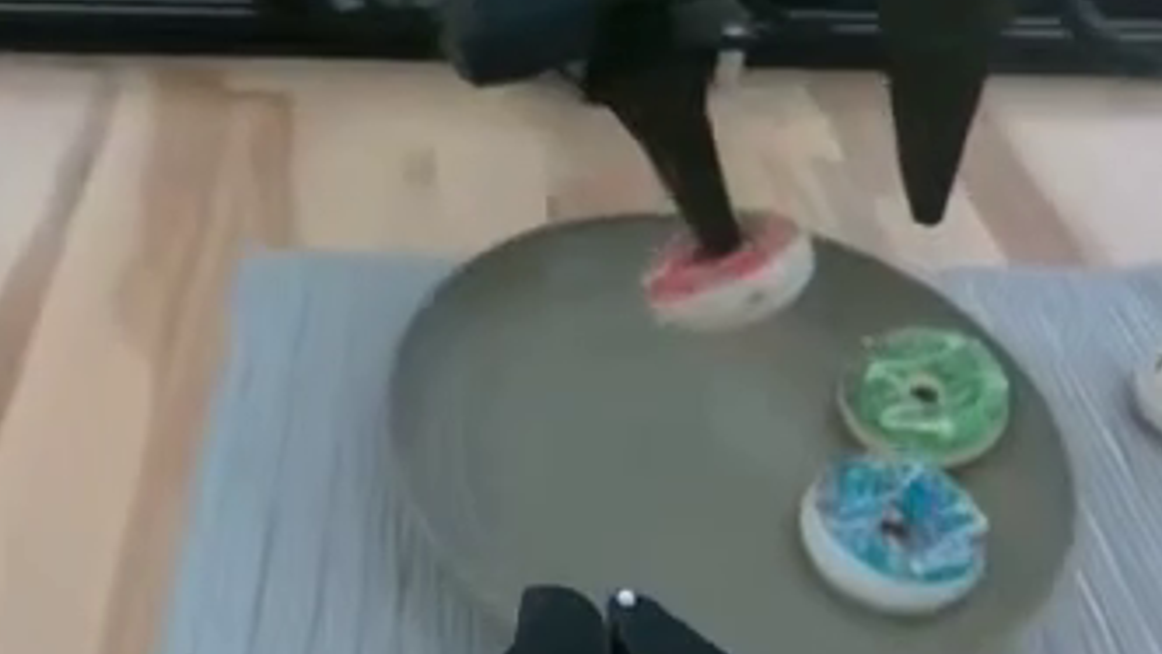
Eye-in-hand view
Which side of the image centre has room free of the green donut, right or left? left
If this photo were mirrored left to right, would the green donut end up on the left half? yes
